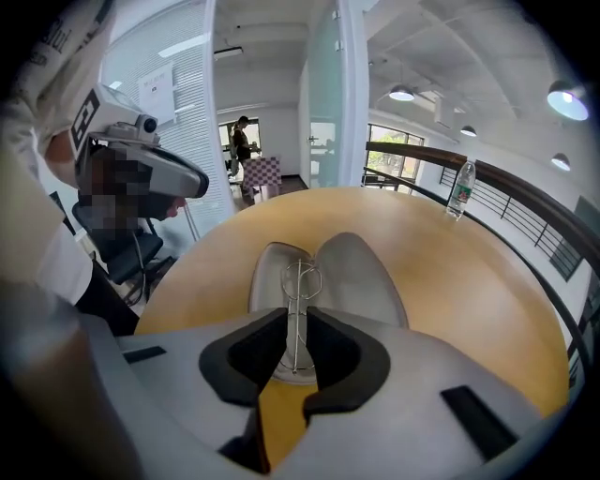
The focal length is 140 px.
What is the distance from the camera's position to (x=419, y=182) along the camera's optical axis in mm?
4387

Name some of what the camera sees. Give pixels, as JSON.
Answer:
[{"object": "water bottle", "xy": [457, 194]}, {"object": "dark railing", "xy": [525, 220]}]

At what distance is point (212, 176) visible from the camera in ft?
2.992

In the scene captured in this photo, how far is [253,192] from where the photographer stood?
8.833ft

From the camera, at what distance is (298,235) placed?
0.294 meters

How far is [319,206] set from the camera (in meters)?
0.416

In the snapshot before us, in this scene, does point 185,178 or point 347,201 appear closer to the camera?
point 185,178

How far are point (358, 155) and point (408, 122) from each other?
465.8 cm

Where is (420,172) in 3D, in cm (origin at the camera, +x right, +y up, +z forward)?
(465.9, 253.7, 425.1)

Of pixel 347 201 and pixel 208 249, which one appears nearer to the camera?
pixel 208 249

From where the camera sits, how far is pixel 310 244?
0.880 ft

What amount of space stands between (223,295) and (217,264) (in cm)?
7.4

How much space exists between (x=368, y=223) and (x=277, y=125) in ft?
12.817

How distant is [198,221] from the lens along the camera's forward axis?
1092 millimetres

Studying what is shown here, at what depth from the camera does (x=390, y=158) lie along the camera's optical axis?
13.428 feet

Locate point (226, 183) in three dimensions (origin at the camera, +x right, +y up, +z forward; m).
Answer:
(-0.559, 0.412, 0.974)

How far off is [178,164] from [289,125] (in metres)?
4.026

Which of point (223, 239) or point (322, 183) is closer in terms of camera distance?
point (223, 239)
